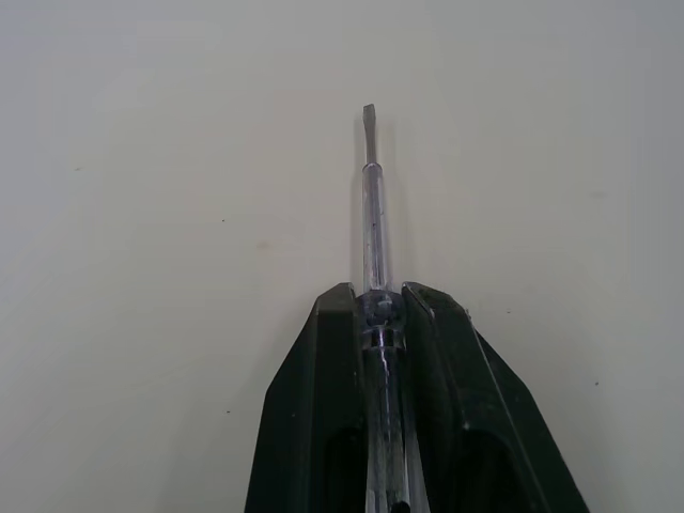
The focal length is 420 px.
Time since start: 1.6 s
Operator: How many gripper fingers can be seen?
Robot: Two gripper fingers can be seen.
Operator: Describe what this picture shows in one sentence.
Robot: A dark two-fingered gripper is holding a thin screwdriver with a flat metal tip over a plain pale surface.
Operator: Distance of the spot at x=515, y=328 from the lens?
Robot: It's 100 mm away.
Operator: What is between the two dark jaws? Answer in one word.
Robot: Screwdriver
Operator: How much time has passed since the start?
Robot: 1.6 seconds have passed since the start.
